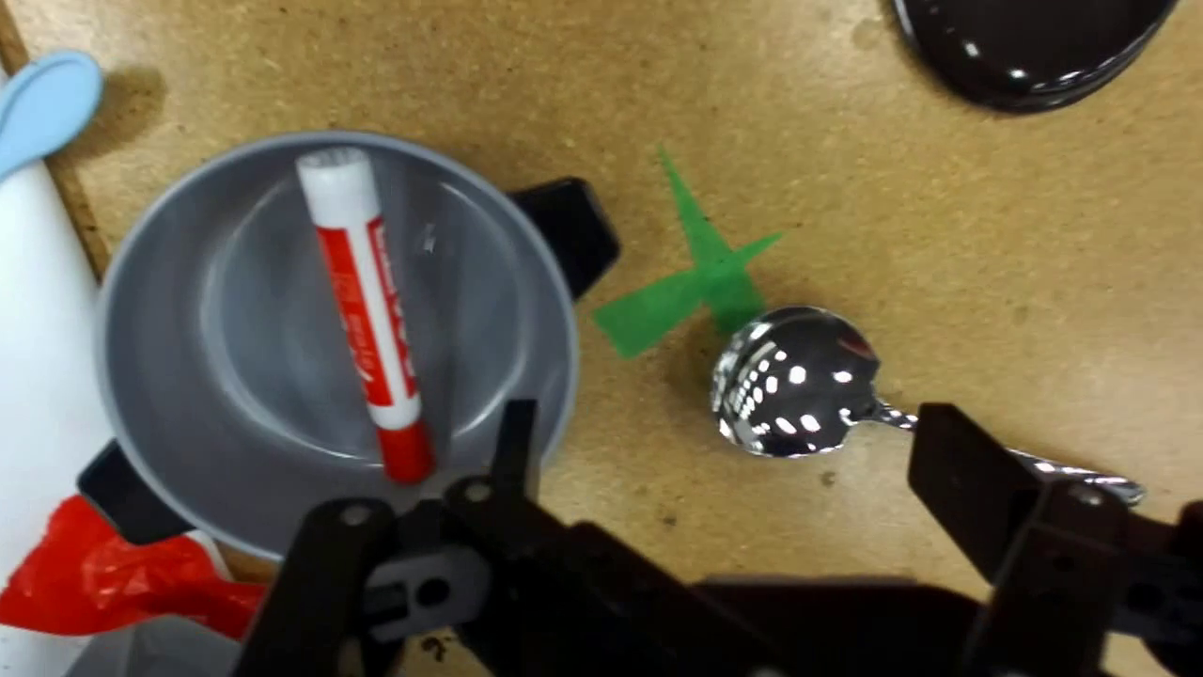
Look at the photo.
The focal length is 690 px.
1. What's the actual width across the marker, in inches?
0.7 inches
